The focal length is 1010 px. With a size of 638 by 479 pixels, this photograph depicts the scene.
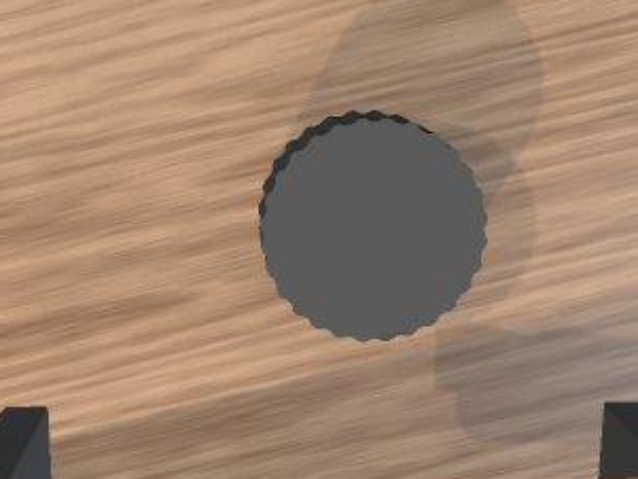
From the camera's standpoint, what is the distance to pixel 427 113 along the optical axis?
21.0 cm

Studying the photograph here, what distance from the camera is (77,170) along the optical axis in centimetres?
20.6

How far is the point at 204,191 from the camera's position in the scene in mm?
209

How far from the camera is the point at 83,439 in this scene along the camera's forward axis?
0.717 feet

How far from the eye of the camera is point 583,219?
217mm

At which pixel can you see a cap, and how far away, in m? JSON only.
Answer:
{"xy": [371, 225], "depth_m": 0.195}

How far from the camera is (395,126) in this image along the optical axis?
0.191 meters
